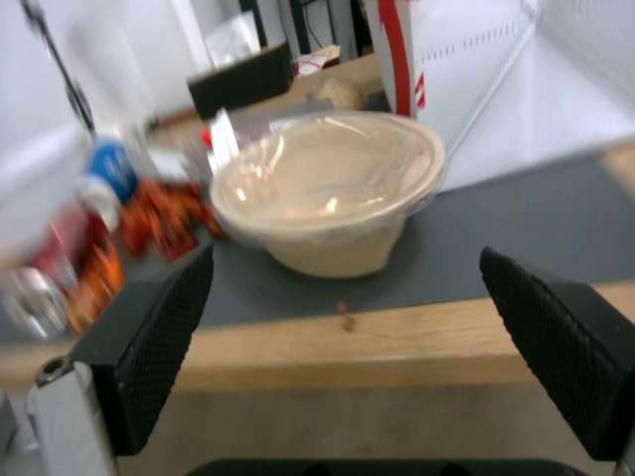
Q: From the camera's viewpoint, is the spot at (634, 299) closer in than the spot at (42, 431)? True or false?
A: False.
Q: How long would a straight line from the spot at (42, 431) to the spot at (282, 283) be?
A: Approx. 9.2 in.
Q: From where this photo was taken, how far away is the spot at (480, 326)?
A: Approx. 8.0 in.
Q: In the actual world, the spot at (385, 217) is how far from the spot at (480, 326)?
A: Approx. 3.2 in.
Q: How far off is the spot at (634, 299) from the spot at (352, 68)?
A: Approx. 25.2 in.
Q: Would you say the spot at (282, 283) or the spot at (385, 217) is farther from the camera?
A: The spot at (282, 283).
Q: Taking 50 in as the threshold, is the spot at (251, 74) beyond it from the camera? True or false?
A: False.
Q: what is distance of the spot at (352, 68) to the camera
A: Approx. 28.7 in.
